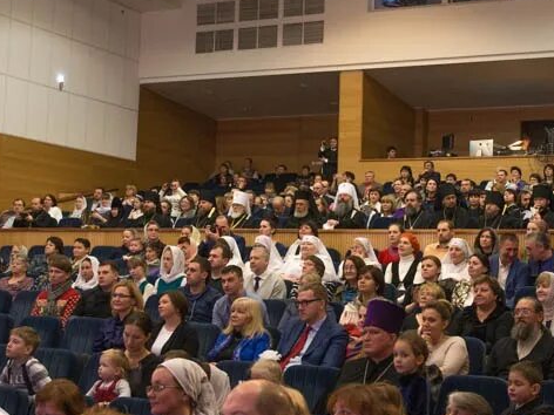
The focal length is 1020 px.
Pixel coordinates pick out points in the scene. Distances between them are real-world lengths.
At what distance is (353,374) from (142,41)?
1390cm

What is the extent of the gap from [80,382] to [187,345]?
0.69 m

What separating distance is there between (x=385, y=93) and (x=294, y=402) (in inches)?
571

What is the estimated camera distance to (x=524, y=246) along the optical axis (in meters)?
8.35

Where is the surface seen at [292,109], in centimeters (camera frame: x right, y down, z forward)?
(30, -183, 1914)

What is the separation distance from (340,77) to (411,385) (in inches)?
472

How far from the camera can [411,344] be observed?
4.39 meters

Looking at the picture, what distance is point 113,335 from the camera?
6.34m

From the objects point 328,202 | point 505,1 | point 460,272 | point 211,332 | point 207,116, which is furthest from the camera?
point 207,116

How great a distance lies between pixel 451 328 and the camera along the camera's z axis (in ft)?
19.5

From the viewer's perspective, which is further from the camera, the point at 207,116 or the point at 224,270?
the point at 207,116

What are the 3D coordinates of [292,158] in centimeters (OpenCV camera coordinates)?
(31, -94, 1970)

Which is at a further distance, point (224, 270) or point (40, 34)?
point (40, 34)

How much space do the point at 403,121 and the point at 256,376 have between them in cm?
1379

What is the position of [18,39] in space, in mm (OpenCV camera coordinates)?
(-3888, -2537, 15733)

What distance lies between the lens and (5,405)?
471cm

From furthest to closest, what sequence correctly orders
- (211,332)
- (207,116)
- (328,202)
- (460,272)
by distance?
(207,116) > (328,202) > (460,272) > (211,332)

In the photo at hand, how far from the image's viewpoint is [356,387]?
9.00 ft

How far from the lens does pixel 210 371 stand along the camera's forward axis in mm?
4075

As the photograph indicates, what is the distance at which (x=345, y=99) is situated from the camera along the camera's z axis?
1591 centimetres

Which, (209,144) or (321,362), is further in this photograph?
(209,144)

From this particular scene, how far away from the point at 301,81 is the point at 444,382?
12640mm

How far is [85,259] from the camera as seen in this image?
8831 millimetres
